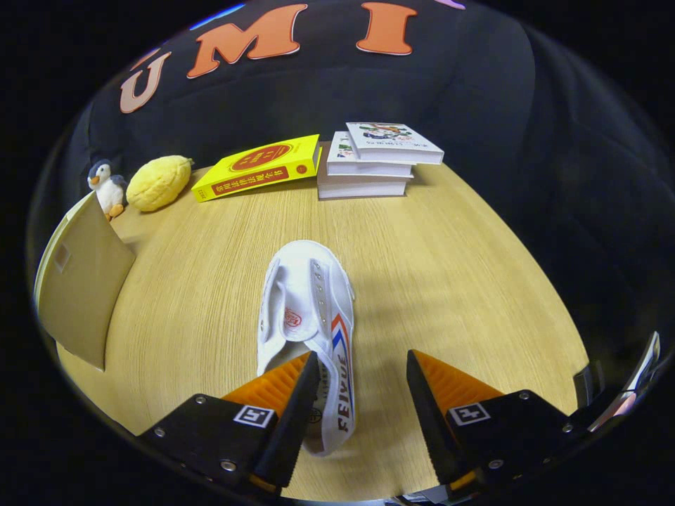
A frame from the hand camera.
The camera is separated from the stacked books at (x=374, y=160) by 36.3 centimetres.
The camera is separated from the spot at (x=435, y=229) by 32.3 centimetres.
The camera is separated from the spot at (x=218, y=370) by 17.4 centimetres.
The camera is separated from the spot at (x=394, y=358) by 18.1 centimetres.
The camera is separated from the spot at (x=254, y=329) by 21.0 centimetres.
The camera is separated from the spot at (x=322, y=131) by 58.6 centimetres.
